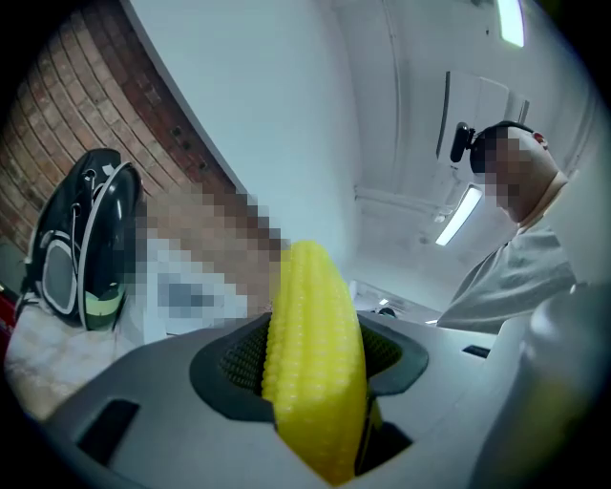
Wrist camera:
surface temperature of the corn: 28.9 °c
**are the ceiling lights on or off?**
switched on

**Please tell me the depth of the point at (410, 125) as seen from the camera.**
119.9 cm.

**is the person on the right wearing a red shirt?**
no, their shirt is a light grey or white colour.

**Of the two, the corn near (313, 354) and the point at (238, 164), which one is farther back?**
The point at (238, 164).

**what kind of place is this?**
indoors, a room with bright ceiling lights

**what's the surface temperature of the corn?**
the corn's surface temperature is 28.9 °c.

